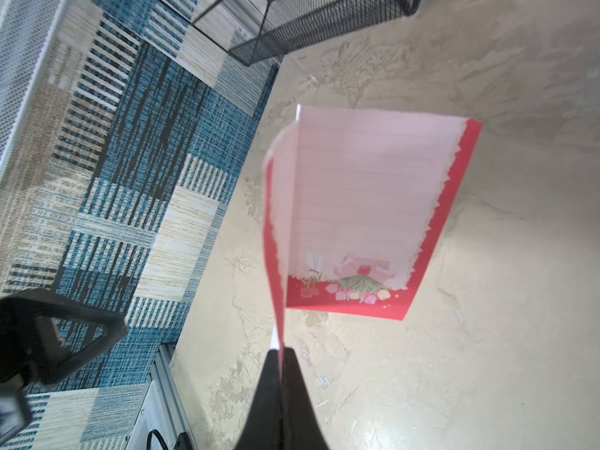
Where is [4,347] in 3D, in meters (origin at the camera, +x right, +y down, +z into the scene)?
(-0.193, 0.075, 0.150)

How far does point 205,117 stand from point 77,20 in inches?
9.38

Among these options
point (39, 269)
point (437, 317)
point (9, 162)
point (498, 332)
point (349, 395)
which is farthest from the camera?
point (39, 269)

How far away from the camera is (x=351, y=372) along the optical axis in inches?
10.92

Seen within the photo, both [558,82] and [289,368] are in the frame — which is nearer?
[289,368]

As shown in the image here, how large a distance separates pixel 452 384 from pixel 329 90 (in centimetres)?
39.2

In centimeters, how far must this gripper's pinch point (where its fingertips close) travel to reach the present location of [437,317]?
19.6

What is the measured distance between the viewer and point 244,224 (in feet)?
1.61

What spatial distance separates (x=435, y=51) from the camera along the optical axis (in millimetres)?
306

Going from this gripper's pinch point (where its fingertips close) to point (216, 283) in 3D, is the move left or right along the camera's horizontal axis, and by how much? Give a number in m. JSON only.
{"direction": "left", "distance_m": 0.162}

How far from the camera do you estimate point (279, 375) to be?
0.08 m

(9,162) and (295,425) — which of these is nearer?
(295,425)

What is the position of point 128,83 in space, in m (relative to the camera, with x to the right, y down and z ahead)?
(-0.316, -0.243, 0.439)

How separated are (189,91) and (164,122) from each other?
0.265 feet

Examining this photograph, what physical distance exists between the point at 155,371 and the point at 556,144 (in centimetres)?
76.7

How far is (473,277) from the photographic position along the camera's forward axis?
0.750ft

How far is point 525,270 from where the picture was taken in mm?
209

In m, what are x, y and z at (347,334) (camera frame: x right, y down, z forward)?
(0.051, 0.115, 0.291)

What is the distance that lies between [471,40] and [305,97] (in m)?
0.25

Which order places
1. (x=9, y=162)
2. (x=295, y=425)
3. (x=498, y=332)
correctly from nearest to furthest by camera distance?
(x=295, y=425) → (x=498, y=332) → (x=9, y=162)

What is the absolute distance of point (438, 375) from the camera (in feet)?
0.74

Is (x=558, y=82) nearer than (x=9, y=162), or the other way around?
(x=558, y=82)

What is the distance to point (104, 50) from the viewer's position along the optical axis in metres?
0.41

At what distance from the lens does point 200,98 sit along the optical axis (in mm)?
522

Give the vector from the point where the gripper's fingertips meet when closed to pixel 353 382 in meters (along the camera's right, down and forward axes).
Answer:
(0.063, 0.105, 0.179)

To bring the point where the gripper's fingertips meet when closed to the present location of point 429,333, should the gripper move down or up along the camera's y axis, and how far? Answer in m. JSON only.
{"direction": "down", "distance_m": 0.042}

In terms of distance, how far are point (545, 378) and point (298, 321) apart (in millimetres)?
230
